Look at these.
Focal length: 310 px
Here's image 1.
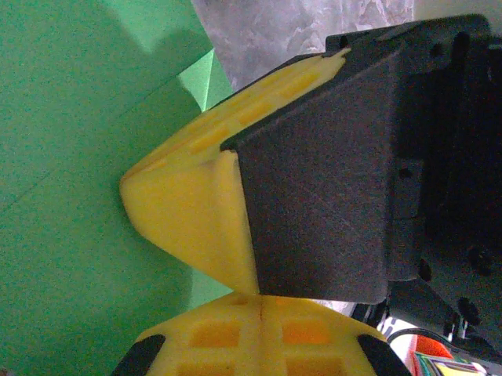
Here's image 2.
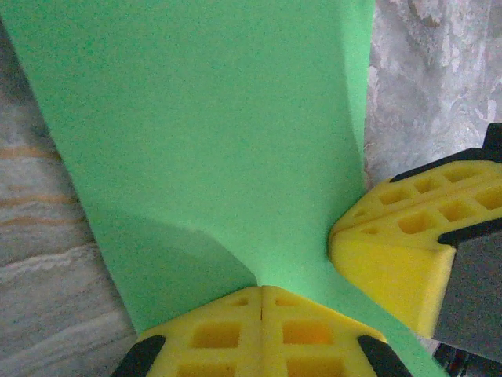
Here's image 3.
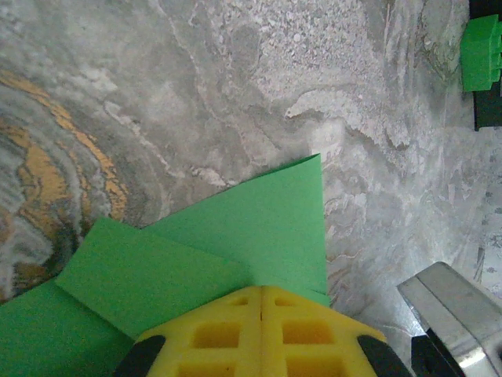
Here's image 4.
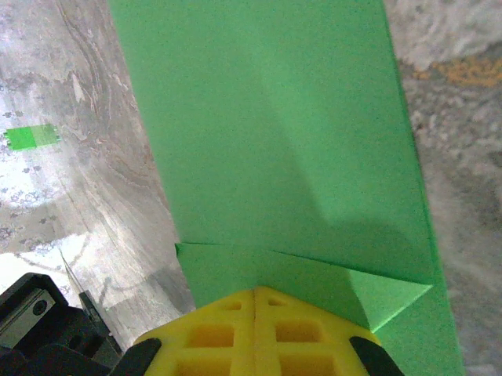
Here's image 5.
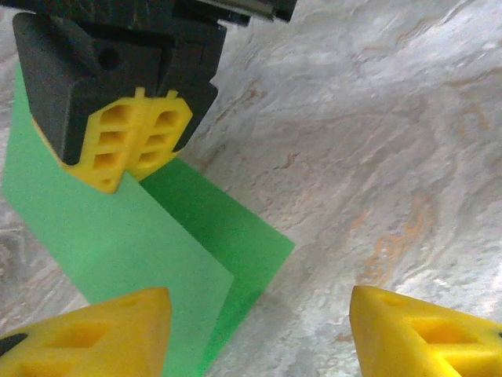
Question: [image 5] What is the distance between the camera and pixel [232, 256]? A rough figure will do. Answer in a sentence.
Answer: I'd say 16 cm.

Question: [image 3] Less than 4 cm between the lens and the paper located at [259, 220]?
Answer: No.

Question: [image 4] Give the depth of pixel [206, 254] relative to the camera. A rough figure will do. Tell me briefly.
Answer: Roughly 11 cm.

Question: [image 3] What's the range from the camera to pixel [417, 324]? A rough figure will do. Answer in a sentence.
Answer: It's roughly 26 cm from the lens.

